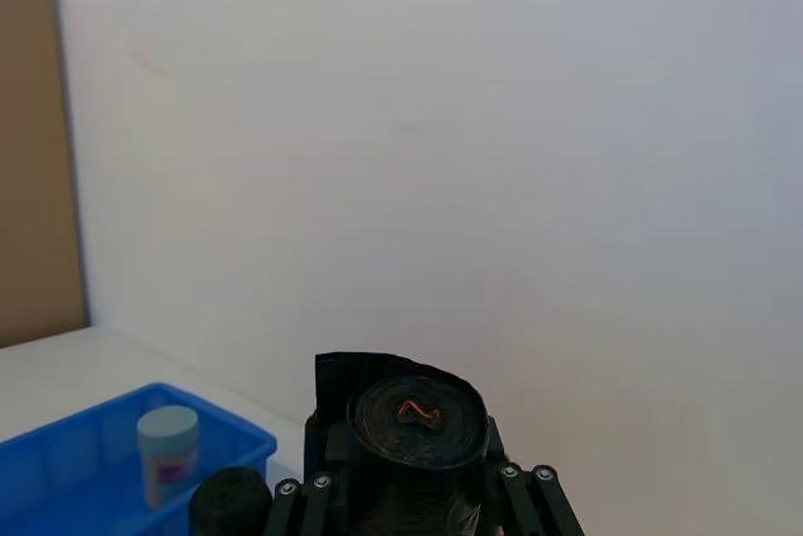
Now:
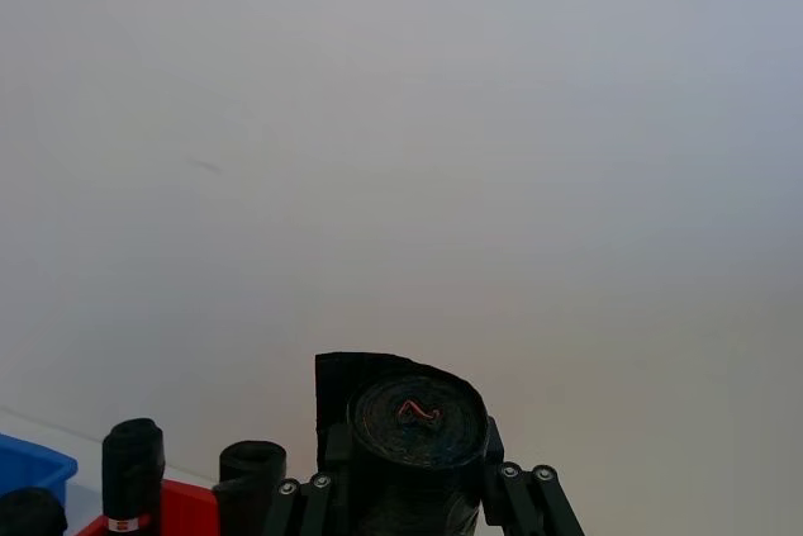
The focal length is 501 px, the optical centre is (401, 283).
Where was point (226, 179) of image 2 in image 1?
[430, 142]
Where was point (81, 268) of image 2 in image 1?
[282, 245]
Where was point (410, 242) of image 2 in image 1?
[665, 205]
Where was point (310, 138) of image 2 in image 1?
[532, 84]
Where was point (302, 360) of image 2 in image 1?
[511, 351]
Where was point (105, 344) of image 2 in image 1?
[302, 323]
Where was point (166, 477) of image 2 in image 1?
hidden
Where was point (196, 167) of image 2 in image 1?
[398, 132]
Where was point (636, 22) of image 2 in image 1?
out of view
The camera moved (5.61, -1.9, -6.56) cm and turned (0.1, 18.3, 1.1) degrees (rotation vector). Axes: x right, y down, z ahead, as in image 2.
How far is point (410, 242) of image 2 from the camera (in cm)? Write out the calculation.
Match in image 1: (665, 205)
Lens distortion: small
With the camera's turn undone = (665, 205) rotated by (-0.1, -18.3, -1.1) degrees = (483, 211)
Disparity in x = 483 − 410 = 73 px
Pixels from centre = 483 − 401 = 82 px
Depth = (focal length × move right − pixels from centre × move ahead) ÷ disparity = (501 × 5.61 − 82 × (-6.56)) ÷ 73 = (2810.61 − (-537.92)) ÷ 73 = 3348.53 ÷ 73 = 45.9 cm
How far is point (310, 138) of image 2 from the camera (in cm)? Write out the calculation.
Match in image 1: (532, 84)
Lens distortion: small
With the camera's turn undone = (532, 84) rotated by (-0.1, -18.3, -1.1) degrees = (365, 90)
Disparity in x = 365 − 310 = 55 px
Pixels from centre = 365 − 401 = -36 px
Depth = (focal length × move right − pixels from centre × move ahead) ÷ disparity = (501 × 5.61 − (-36) × (-6.56)) ÷ 55 = (2810.61 − 236.16) ÷ 55 = 2574.45 ÷ 55 = 46.8 cm
